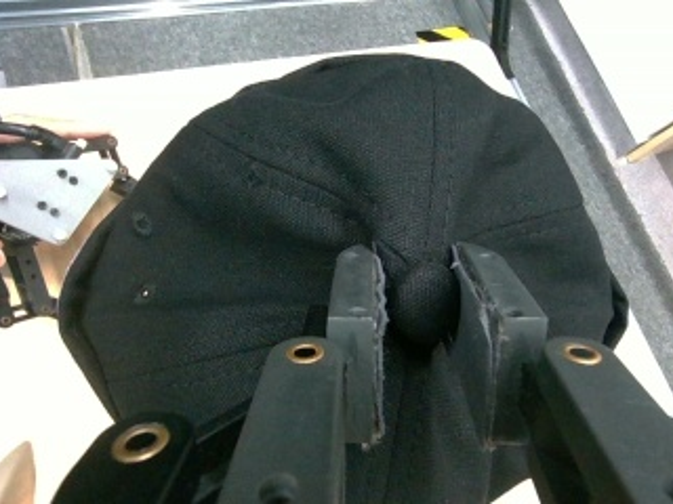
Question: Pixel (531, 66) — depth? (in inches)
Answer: Pixel (531, 66) sits about 56 inches away.

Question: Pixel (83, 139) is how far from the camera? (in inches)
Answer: Looks like 13 inches.

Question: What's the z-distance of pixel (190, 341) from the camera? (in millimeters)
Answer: Looks like 129 millimeters.

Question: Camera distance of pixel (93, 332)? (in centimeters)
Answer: Pixel (93, 332) sits about 16 centimeters away.

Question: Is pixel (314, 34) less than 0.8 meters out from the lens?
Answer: no

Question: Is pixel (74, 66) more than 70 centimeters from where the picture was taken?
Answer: yes

